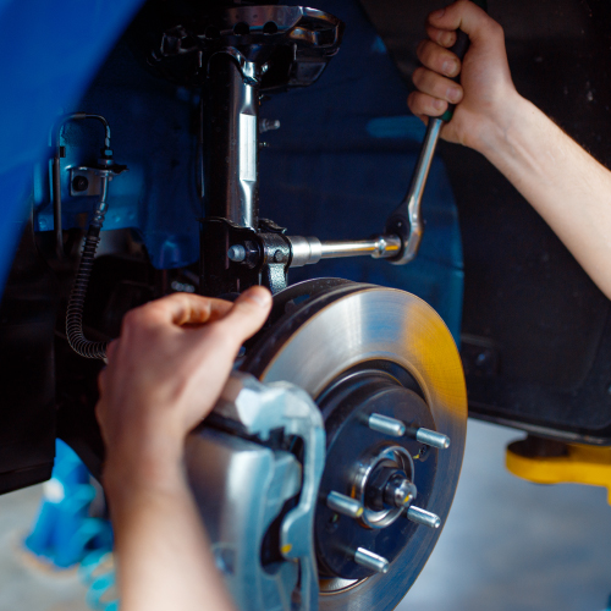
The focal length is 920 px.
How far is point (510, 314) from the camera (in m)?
0.997
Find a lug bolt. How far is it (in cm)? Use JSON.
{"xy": [430, 438], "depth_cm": 66.7}
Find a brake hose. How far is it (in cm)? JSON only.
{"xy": [89, 254], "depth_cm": 72.6}
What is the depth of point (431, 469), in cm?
71.9
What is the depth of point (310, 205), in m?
1.031
